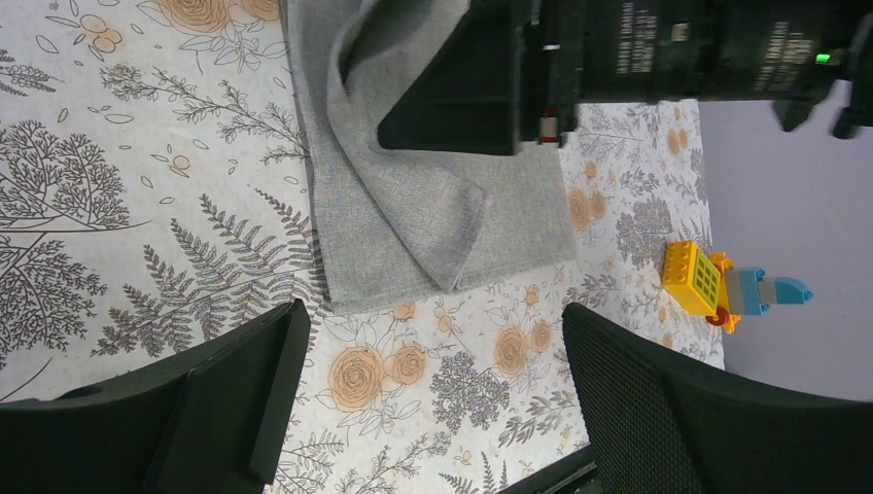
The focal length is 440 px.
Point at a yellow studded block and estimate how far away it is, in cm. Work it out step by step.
Pixel: (692, 277)
Endpoints: (686, 310), (696, 244)
Span in pixels = sqrt((696 - 686)**2 + (310 - 244)**2) = 67 px
Physical span ~ 9.1 cm
Depth = focal length * physical span / span in pixels = 440 * 9.1 / 67 = 59.8 cm
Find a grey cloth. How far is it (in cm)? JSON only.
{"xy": [438, 221], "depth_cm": 30.1}
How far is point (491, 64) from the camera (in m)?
0.201
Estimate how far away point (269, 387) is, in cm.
11.5
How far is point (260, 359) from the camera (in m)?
0.110
